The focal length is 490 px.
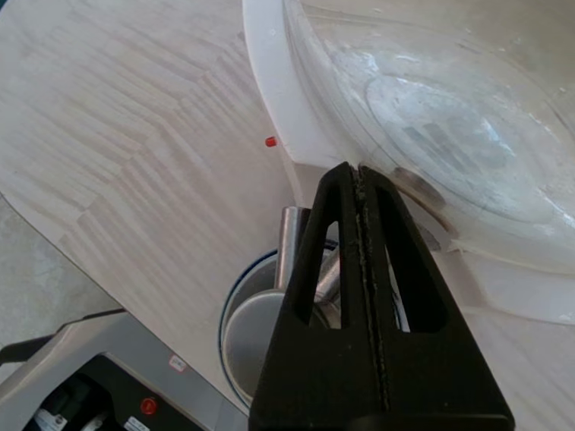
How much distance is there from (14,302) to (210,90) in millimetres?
1091

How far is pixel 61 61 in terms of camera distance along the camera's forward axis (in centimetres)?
40.2

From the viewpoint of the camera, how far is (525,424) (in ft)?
1.06

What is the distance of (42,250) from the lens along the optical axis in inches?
48.83

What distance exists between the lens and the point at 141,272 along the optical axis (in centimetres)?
37.0

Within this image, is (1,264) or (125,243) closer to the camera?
(125,243)

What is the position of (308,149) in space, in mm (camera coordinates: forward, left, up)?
(146, -6, 20)

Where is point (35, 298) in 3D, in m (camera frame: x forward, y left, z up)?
(1.225, 0.617, -0.203)

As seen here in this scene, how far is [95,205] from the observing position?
1.246 ft

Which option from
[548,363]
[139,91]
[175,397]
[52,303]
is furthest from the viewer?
[52,303]

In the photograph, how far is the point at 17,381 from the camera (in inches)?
35.97

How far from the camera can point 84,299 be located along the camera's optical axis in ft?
3.82

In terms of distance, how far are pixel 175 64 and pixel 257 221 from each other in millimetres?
145

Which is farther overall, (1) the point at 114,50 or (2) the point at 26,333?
(2) the point at 26,333

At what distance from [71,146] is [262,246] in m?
0.17

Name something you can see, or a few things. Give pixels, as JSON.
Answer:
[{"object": "tap", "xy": [289, 240]}, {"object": "cup", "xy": [249, 335]}]

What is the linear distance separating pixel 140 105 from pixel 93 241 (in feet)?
0.37

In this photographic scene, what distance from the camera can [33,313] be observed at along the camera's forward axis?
1.22 meters
